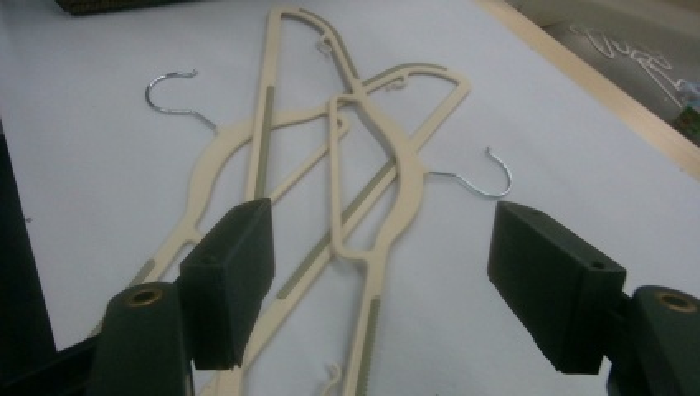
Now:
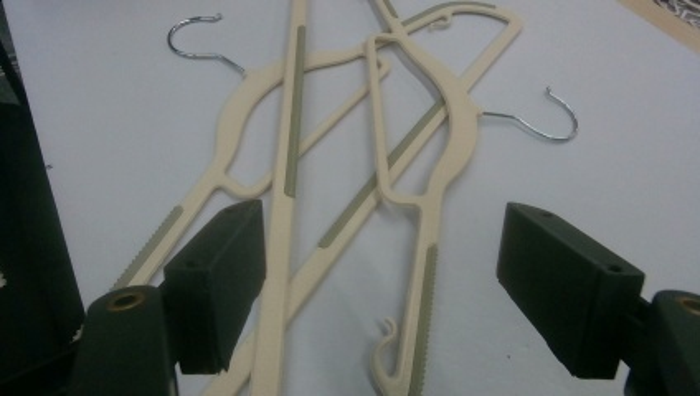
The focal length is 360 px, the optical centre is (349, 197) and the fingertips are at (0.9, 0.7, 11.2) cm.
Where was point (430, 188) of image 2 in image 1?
[377, 244]
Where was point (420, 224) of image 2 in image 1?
[366, 278]
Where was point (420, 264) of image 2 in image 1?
[364, 315]
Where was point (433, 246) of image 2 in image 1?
[376, 298]
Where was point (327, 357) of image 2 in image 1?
out of view
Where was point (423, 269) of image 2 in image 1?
[367, 319]
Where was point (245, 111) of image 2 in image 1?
[216, 166]
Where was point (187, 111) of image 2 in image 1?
[162, 166]
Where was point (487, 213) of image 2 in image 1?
[427, 266]
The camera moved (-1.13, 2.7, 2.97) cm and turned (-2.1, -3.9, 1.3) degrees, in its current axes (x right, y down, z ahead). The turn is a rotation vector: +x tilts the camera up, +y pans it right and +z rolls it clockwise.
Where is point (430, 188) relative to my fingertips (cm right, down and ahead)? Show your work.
In image 1: (377, 244)
Lens distortion: small
With the camera's turn undone = (377, 244) rotated by (2.1, 3.9, -1.3) degrees = (403, 230)
Disparity in y = 230 − 188 = 42 px
Pixels from centre = 230 − 197 = 33 px
Depth = (focal length × move down − pixels from centre × move ahead) ÷ disparity = (360 × 2.7 − 33 × 2.97) ÷ 42 = (972 − 98.01) ÷ 42 = 873.99 ÷ 42 = 20.8 cm
Right of the camera = (x − centre x) × depth ÷ focal length = (430 − 349) × 20.8 ÷ 360 = 4.7 cm
Down from the camera = (y − centre y) × depth ÷ focal length = (188 − 197) × 20.8 ÷ 360 = -0.5 cm
Offset = (right, down, depth) − fingertips = (4.7, -0.5, 20.8) − (0.9, 0.7, 11.2) = (3.8, -1.2, 9.6) cm
If I closed now, would that point be between the fingertips? no
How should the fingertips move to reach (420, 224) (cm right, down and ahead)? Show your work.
In image 1: (366, 278)
Lens distortion: small
With the camera's turn undone = (366, 278) rotated by (2.1, 3.9, -1.3) degrees = (392, 264)
Disparity in y = 264 − 224 = 40 px
Pixels from centre = 264 − 197 = 67 px
Depth = (focal length × move down − pixels from centre × move ahead) ÷ disparity = (360 × 2.7 − 67 × 2.97) ÷ 40 = (972 − 198.99) ÷ 40 = 773.01 ÷ 40 = 19.3 cm
Right of the camera = (x − centre x) × depth ÷ focal length = (420 − 349) × 19.3 ÷ 360 = 3.8 cm
Down from the camera = (y − centre y) × depth ÷ focal length = (224 − 197) × 19.3 ÷ 360 = 1.4 cm
Offset = (right, down, depth) − fingertips = (3.8, 1.4, 19.3) − (0.9, 0.7, 11.2) = (2.9, 0.7, 8.1) cm
If I closed now, would that point be between the fingertips? no
